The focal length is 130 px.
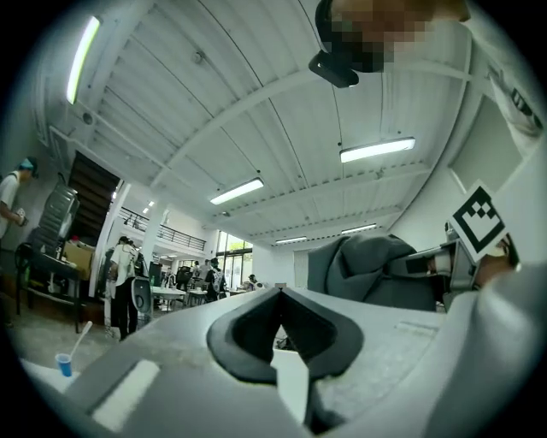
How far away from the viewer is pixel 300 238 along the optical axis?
14.394 feet

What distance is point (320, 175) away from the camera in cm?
222.0

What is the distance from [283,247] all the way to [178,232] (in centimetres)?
443.2

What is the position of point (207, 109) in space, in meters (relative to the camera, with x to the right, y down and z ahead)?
(-0.838, -1.337, 1.134)

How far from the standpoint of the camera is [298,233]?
4.198 m

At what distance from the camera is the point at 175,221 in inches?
179.46

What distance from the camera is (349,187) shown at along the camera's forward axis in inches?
86.27

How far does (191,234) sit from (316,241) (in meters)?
5.111

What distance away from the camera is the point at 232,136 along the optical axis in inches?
59.25

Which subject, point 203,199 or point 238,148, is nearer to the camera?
point 238,148

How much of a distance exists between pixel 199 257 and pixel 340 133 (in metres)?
6.097

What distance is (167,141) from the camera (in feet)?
4.537

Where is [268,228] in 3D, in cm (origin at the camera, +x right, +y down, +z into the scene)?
(-29.9, 24.1, 437.2)

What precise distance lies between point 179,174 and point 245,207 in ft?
5.215

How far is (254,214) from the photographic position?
3466mm

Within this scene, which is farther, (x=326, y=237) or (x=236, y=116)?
(x=326, y=237)

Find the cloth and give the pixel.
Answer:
[359, 269]

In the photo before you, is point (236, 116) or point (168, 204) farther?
point (168, 204)
